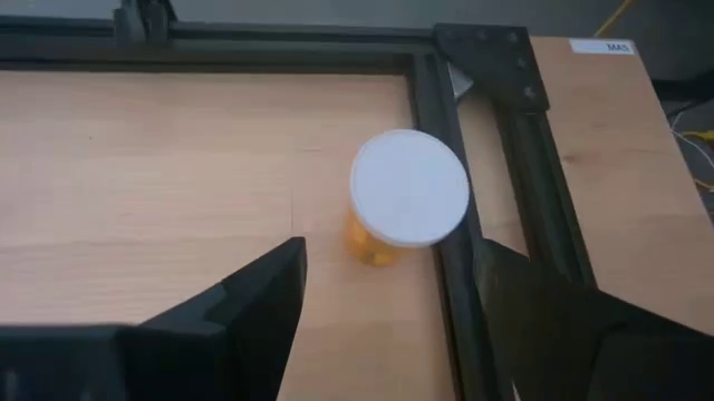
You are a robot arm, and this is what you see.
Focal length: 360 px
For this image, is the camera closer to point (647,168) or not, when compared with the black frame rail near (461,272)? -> No
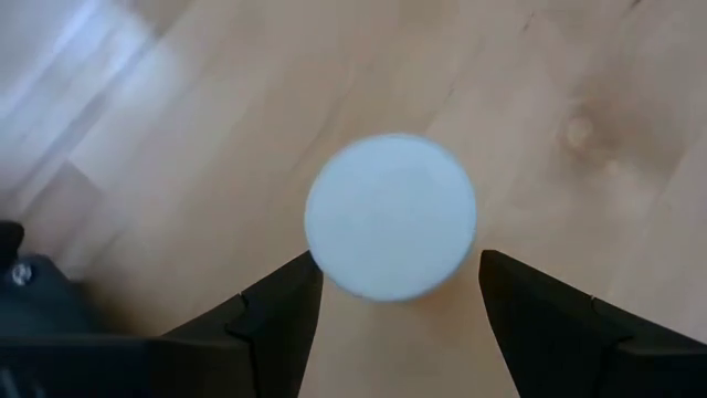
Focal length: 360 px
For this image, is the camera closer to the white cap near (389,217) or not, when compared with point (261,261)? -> Yes
